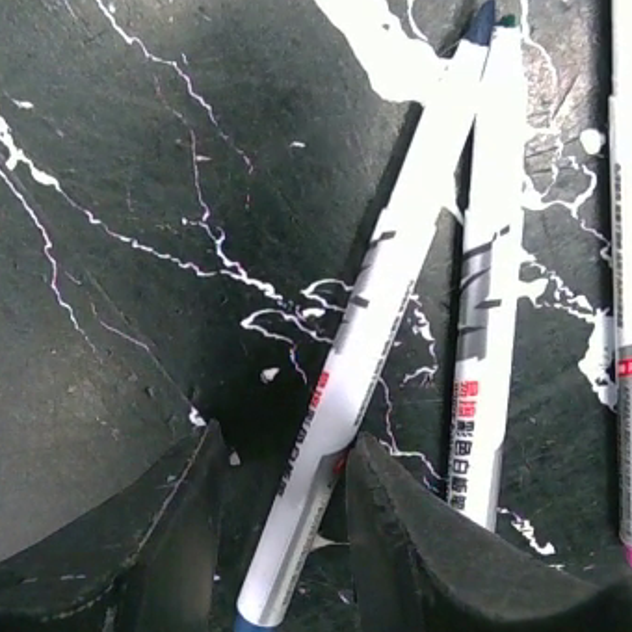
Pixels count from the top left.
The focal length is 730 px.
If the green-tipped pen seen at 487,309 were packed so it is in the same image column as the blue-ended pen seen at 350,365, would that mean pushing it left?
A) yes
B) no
A
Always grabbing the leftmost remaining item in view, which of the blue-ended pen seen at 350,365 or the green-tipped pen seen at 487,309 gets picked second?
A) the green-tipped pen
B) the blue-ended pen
A
